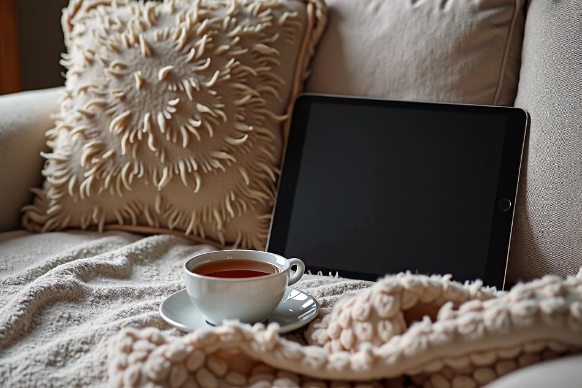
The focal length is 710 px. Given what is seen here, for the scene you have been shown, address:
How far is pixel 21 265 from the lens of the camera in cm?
103

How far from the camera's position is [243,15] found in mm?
1173

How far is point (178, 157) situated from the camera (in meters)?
1.11

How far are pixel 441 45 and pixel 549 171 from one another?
0.27m

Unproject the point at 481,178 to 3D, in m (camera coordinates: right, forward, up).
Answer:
(0.28, 1.04, 0.02)

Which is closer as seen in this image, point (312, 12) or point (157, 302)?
point (157, 302)

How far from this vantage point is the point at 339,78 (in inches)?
47.3

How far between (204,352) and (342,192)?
0.48 m

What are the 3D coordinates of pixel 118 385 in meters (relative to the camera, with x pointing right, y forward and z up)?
(-0.16, 0.64, -0.17)

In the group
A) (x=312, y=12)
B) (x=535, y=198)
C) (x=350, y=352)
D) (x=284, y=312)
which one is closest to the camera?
(x=350, y=352)

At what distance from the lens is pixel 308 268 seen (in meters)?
1.06

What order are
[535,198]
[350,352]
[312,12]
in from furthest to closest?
[312,12] → [535,198] → [350,352]

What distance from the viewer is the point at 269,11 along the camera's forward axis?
1.18 metres

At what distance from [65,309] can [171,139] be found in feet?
1.10

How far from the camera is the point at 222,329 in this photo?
2.22ft

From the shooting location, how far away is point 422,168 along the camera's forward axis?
3.50 feet

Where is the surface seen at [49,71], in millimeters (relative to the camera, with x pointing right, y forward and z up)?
(-860, 2531, 438)

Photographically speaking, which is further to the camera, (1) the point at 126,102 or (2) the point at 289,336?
(1) the point at 126,102

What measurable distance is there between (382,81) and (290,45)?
0.17 meters

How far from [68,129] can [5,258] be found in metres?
0.25

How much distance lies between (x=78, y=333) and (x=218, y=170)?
15.3 inches

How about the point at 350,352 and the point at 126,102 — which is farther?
the point at 126,102

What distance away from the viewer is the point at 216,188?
1.13m
